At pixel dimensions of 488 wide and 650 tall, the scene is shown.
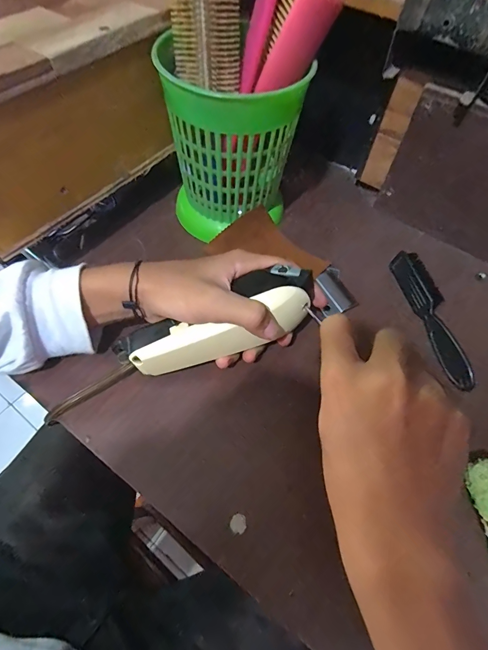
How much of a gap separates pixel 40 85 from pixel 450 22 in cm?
28.1

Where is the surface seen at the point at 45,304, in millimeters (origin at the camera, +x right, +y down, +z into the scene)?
(-142, -15, 249)

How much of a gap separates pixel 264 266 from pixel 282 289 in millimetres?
33

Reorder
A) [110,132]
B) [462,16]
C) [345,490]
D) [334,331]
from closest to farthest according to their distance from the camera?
[345,490] → [334,331] → [462,16] → [110,132]

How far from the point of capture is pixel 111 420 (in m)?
0.266

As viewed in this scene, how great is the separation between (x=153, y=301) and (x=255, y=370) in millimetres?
103

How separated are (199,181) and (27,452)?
44.1 centimetres

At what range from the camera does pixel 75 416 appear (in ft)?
0.879

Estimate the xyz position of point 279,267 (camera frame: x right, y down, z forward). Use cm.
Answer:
(2.8, -4.5, 27.1)

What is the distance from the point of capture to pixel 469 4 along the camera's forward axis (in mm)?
229

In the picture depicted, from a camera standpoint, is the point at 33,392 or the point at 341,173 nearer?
the point at 33,392

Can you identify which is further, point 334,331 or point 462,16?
point 462,16

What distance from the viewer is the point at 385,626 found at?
0.156m

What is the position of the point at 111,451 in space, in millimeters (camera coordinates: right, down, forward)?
(-96, 92, 253)

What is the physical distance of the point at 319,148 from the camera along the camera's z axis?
0.428m

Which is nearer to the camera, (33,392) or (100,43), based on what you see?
(100,43)

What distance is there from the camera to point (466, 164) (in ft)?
1.028

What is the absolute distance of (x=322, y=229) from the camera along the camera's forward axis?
1.255 feet

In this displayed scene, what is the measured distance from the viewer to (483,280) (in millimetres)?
353

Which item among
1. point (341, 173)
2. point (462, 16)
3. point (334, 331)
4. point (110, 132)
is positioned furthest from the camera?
point (341, 173)

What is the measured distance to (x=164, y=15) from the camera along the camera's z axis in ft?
0.890

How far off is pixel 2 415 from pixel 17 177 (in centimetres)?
106.9

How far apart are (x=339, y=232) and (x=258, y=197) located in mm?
109
